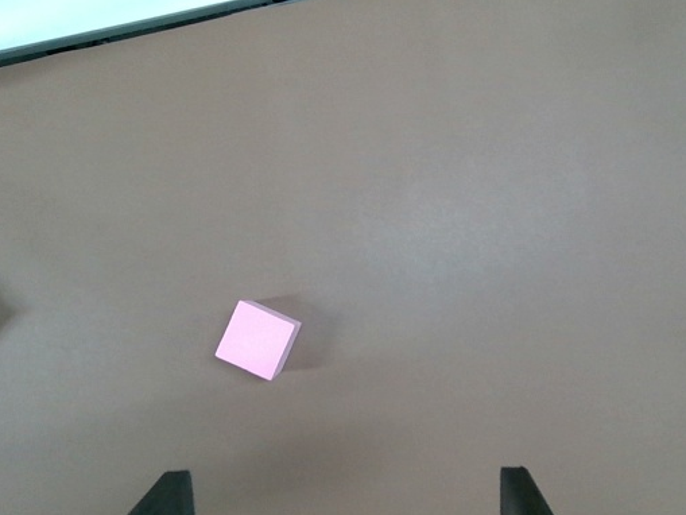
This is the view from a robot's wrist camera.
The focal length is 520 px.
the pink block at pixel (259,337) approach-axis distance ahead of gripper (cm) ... 34.1
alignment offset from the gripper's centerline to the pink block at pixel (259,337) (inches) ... left by 4.2 / down by 1.2
